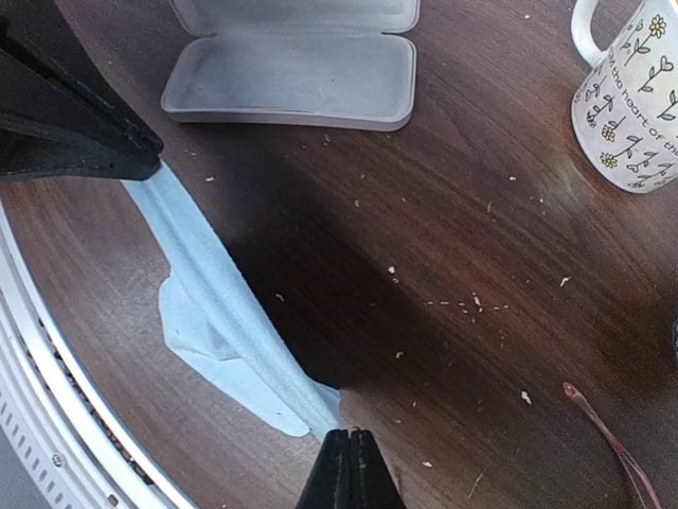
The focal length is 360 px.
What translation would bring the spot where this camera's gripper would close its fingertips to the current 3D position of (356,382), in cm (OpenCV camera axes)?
(0.5, 1.3, 8.6)

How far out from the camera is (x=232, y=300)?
100mm

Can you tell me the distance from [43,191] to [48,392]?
16.0 centimetres

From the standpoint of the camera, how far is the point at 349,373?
179 millimetres

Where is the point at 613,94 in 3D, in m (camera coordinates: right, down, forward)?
(0.142, -0.083, 0.140)

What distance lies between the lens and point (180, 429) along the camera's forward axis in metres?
0.18

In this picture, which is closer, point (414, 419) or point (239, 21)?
point (414, 419)

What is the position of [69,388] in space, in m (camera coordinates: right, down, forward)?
(-0.193, 0.096, 0.188)

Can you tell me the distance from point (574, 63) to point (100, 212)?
0.36 m

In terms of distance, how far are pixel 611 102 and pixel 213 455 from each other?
296 mm

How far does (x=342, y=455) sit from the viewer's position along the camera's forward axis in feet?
0.26

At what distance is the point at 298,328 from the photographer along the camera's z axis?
0.19 metres

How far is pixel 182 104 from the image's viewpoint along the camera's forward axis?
0.704ft

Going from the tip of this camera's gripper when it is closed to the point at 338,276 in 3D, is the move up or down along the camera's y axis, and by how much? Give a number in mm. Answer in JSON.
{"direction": "up", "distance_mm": 42}

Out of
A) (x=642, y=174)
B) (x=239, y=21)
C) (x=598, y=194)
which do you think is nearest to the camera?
(x=642, y=174)

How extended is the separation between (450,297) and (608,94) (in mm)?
144

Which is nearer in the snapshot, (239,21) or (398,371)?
(398,371)

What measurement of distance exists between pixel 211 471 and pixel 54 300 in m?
0.17

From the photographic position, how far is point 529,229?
7.33 inches

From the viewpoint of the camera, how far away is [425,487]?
0.536ft

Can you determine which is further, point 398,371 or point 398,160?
point 398,160

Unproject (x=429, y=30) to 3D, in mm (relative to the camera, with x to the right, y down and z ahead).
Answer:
(61, -158, 218)

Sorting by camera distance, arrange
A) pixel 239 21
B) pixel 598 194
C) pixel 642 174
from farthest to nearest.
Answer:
pixel 239 21 → pixel 598 194 → pixel 642 174

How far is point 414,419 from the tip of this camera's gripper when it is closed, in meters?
0.09

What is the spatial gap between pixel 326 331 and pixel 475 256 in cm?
8.9

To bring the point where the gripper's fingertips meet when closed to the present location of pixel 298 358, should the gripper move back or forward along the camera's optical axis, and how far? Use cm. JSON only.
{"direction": "forward", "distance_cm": 9.1}

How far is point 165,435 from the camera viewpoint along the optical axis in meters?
0.18
